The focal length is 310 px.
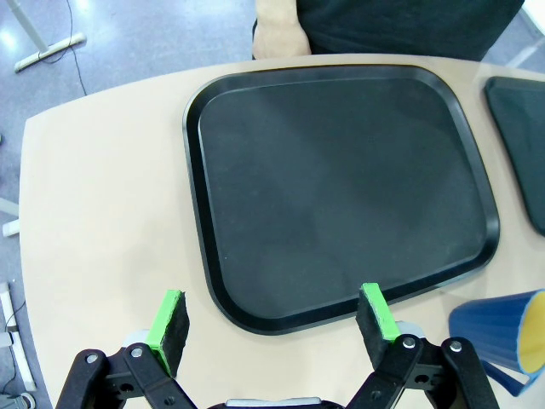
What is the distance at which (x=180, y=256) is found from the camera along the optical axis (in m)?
0.279

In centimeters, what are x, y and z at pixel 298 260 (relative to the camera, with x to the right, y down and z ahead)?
(2.5, 4.7, 28.6)

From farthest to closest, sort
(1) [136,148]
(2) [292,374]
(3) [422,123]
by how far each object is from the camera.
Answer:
(3) [422,123]
(1) [136,148]
(2) [292,374]

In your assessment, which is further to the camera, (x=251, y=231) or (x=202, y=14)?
(x=202, y=14)

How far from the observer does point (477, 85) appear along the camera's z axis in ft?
1.214

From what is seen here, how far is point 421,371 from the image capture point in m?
0.092

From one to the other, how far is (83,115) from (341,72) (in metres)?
0.305

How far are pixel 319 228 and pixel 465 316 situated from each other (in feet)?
0.605

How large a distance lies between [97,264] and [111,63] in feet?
4.666

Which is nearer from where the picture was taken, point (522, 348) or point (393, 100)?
point (522, 348)

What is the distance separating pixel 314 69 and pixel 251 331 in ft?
0.929

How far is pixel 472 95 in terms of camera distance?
0.363 m

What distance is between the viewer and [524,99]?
0.379 meters

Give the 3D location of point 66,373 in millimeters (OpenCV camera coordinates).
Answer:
(-214, 170, 238)

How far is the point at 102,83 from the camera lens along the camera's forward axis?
125.0cm

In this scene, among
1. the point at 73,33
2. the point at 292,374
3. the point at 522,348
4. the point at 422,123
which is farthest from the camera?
the point at 73,33

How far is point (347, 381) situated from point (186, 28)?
5.314 feet

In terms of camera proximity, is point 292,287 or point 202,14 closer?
point 292,287

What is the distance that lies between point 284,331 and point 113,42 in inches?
65.62

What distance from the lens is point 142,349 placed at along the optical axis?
0.325ft

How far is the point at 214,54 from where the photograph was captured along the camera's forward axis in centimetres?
131.9

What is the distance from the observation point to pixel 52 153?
0.935 feet

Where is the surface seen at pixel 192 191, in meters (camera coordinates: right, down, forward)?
(-0.073, -0.017, 0.276)
